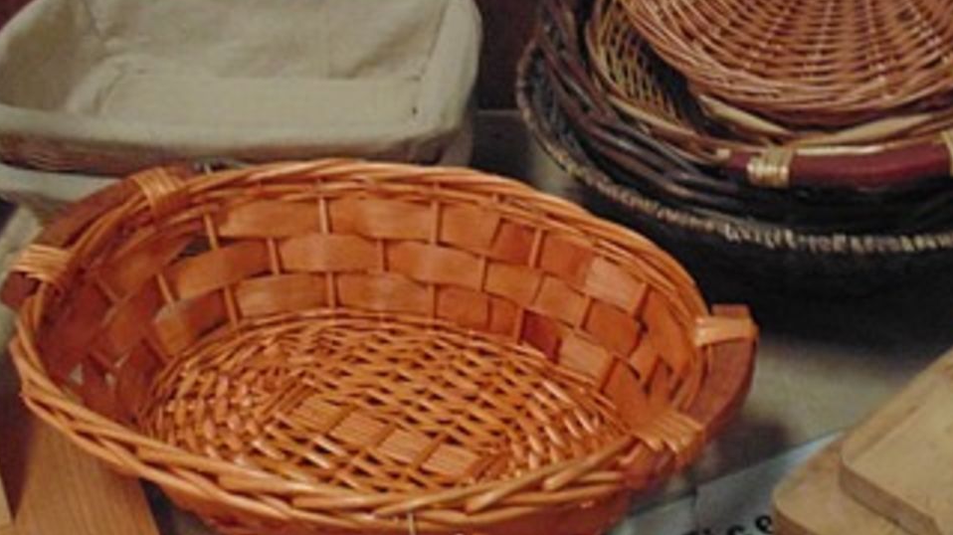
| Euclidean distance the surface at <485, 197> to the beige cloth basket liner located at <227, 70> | 26 cm |
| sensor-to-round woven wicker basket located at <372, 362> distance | 89 cm |
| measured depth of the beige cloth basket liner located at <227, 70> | 106 cm |
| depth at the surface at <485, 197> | 89 cm |
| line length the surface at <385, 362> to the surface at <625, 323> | 13 cm |
